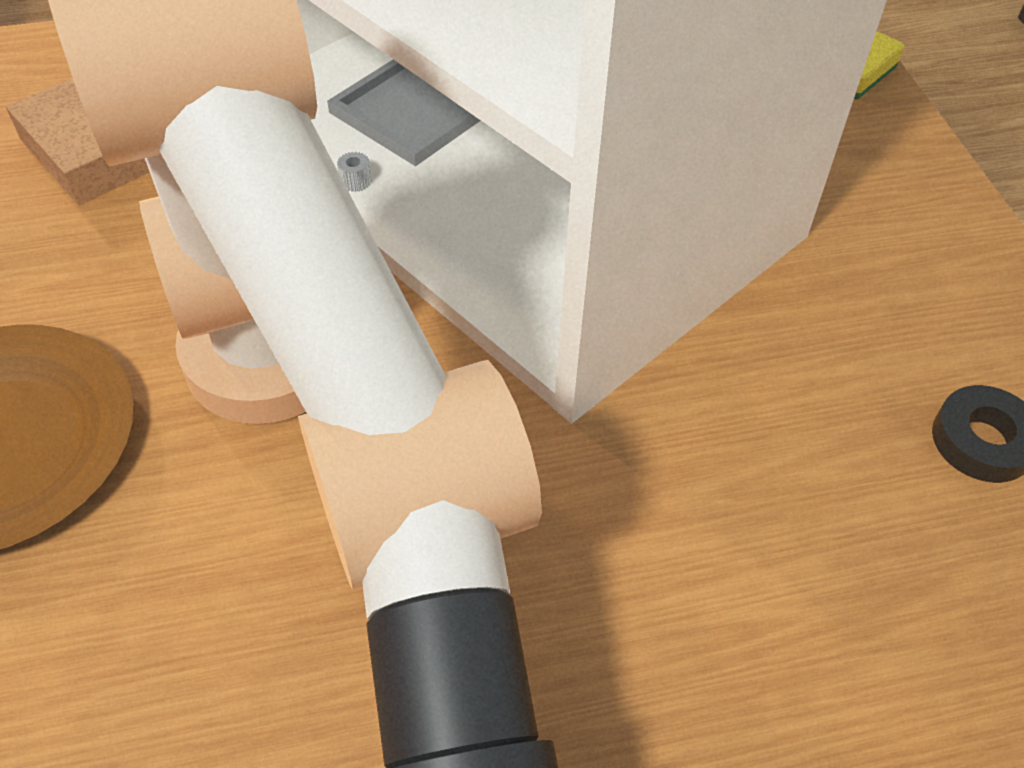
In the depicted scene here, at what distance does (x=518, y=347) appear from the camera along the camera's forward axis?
74.6 centimetres

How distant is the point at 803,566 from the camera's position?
661mm

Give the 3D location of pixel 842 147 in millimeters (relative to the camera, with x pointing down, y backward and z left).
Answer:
(-211, -914, -294)

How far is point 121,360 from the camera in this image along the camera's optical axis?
0.756m

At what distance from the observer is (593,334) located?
66.3 centimetres

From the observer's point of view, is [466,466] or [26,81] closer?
[466,466]

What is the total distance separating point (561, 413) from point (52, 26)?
674 millimetres

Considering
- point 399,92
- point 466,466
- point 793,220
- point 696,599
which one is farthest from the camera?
point 399,92

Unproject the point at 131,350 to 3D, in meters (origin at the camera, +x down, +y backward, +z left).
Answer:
(-0.025, -0.762, 0.282)

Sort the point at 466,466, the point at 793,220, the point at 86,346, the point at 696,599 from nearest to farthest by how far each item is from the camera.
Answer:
the point at 466,466, the point at 696,599, the point at 86,346, the point at 793,220

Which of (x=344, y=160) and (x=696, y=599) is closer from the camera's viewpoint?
(x=696, y=599)

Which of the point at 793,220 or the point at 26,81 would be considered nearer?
the point at 793,220

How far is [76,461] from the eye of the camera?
2.275ft

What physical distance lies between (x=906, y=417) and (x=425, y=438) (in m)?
0.408

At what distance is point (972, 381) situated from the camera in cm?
75.5

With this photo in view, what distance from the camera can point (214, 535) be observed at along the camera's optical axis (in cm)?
66.9

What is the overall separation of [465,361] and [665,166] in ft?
0.767

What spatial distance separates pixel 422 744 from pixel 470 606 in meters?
0.063

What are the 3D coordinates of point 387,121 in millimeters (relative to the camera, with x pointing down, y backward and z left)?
(-229, -895, 109)

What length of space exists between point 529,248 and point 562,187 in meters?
0.077

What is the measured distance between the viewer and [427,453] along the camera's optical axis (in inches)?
19.04

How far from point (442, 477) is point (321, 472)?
0.184 ft

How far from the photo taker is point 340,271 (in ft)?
1.556
